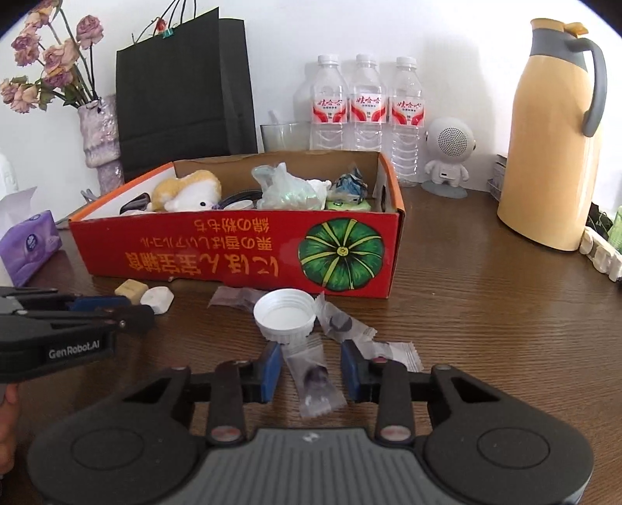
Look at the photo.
Checking: how far is the surface at 95,417 from my camera right now? Measure in meters. Answer: 0.050 m
Give the 3D distance separating the surface at 299,68 and the surface at 455,295. Measure in meters. Answer: 0.446 m
What's the spatial distance between the surface at 95,417 and the surface at 342,130? Measure in meters. Answer: 0.465 m
Depth to the surface at 342,130, please. Measure in meters. Answer: 0.414 m
Which lies at a shorter distance from the camera: the surface at 468,358 or the surface at 455,295? Answer: the surface at 468,358
Is the surface at 299,68 out past 0.8 m from the camera? Answer yes or no. Answer: no
